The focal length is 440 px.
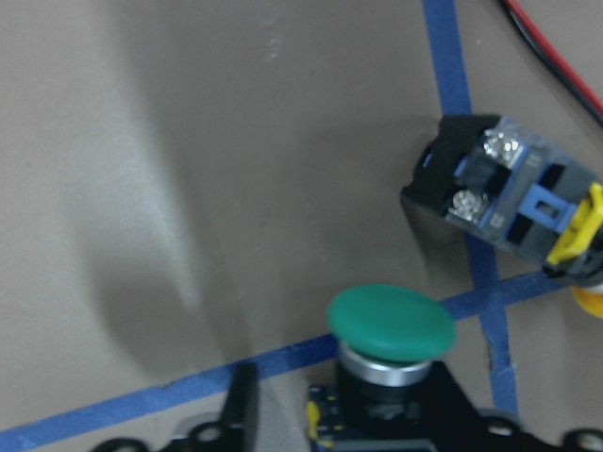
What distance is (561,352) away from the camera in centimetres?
16.9

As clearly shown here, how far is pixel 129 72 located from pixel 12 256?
2.63 inches

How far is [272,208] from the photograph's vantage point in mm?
141

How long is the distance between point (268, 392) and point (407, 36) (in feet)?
0.419

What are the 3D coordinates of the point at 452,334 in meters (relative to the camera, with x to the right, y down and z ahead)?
(0.045, 0.032, 0.130)

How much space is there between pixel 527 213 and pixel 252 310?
0.294ft

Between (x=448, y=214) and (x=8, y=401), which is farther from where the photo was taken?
(x=8, y=401)

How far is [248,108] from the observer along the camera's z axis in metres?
0.133

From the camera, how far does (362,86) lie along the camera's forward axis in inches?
5.34

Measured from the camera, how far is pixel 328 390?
15.3 centimetres

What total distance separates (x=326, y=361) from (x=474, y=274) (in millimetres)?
62

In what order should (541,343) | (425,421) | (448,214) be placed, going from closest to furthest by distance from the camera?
(448,214) < (425,421) < (541,343)

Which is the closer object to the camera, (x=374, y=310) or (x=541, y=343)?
(x=374, y=310)

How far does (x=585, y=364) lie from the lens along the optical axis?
172mm

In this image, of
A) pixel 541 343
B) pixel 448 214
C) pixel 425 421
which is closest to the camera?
pixel 448 214

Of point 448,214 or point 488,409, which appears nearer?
point 448,214

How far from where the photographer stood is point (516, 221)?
0.118 meters

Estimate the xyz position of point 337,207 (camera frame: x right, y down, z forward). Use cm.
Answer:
(1.2, -0.6, 14.4)

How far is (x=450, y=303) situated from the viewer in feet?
0.520

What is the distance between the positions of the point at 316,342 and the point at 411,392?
0.038m

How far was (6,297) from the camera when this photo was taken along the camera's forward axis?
5.39 inches

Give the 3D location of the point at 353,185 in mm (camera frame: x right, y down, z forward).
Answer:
(17, -13, 143)

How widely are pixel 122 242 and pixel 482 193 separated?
107mm
